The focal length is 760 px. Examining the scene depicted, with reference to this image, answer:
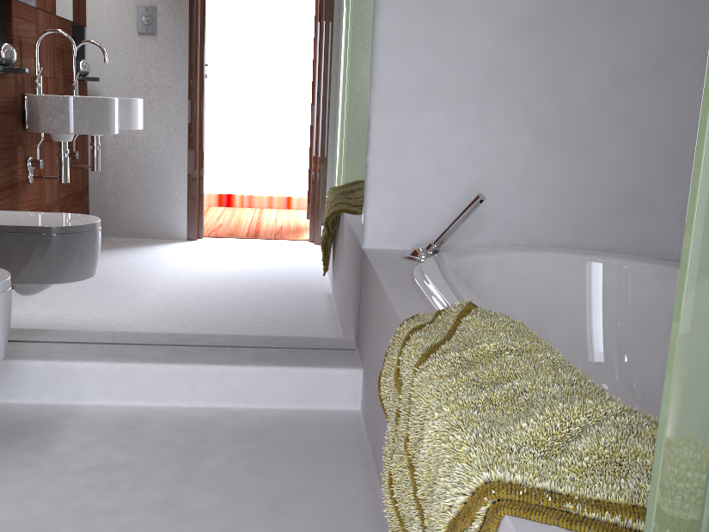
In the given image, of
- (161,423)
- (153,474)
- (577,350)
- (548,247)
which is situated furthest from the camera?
(548,247)

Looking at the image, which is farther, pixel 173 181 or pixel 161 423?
pixel 173 181

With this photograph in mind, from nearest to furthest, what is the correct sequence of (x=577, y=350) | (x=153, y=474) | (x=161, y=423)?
(x=153, y=474) < (x=161, y=423) < (x=577, y=350)

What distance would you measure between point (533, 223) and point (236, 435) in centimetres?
110

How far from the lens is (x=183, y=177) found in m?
2.23

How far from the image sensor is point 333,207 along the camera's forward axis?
7.51 ft

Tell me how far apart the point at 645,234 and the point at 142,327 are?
5.21ft

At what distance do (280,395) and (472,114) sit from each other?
101cm

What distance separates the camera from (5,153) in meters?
2.17

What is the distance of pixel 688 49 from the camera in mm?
2307

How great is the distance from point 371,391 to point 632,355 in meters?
0.75

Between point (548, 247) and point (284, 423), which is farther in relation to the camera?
point (548, 247)

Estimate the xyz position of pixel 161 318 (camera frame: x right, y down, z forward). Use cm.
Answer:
(-59, 16, 232)

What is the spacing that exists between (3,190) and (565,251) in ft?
5.46

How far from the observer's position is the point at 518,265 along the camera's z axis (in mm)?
2231

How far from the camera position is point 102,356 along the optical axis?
2217 millimetres

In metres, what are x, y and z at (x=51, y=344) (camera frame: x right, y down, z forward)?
(-0.93, 0.24, 2.29)

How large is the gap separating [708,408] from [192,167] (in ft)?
6.11

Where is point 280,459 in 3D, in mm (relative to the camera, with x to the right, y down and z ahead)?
(-186, 486, 1920)

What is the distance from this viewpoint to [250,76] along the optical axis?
2187 millimetres

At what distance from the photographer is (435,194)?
2331mm

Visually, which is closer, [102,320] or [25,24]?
[25,24]

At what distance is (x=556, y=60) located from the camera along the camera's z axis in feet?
7.48
